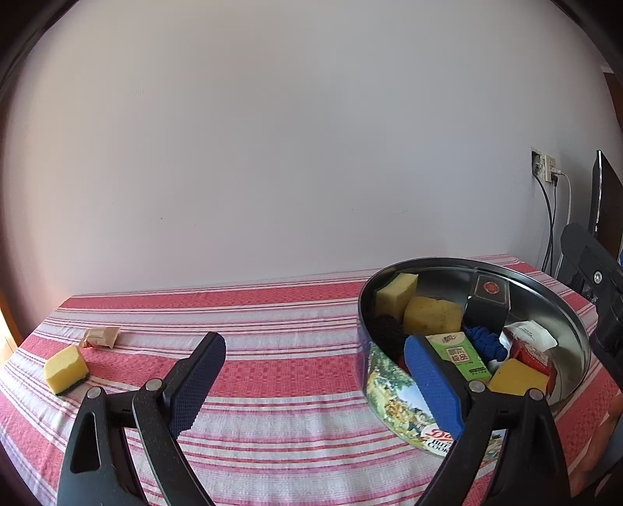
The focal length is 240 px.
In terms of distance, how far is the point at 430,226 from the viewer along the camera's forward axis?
44.3cm

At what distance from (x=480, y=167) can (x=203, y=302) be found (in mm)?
621

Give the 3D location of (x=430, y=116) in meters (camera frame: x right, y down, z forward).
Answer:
(0.227, -0.294, 0.357)

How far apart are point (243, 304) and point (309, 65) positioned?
0.415 m

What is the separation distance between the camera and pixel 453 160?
15.56 inches

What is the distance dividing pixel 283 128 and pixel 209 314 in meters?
0.312

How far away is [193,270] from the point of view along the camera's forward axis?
407 mm

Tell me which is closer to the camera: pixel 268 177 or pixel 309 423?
pixel 309 423

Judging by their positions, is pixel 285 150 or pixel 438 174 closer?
pixel 285 150

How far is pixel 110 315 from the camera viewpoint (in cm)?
30.2

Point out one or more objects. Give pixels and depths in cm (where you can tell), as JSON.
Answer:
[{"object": "red-and-white striped cloth", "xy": [273, 350], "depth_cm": 24.8}, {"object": "white sachet", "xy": [532, 335]}, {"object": "green tissue pack", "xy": [460, 356], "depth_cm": 17.1}, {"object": "round metal tin", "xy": [393, 393], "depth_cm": 14.1}, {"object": "brown sachet", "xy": [99, 337]}, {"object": "plain pale wall", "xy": [292, 156], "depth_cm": 36.1}]

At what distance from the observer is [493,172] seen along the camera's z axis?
1.360 feet

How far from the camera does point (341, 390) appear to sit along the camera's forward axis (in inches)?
7.58

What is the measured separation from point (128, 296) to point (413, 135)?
0.630m

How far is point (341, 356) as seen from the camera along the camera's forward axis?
23.6cm

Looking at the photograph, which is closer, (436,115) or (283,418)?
(283,418)

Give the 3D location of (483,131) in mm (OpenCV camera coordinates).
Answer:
(384, -308, 376)

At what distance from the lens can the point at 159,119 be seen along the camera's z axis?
0.970 ft
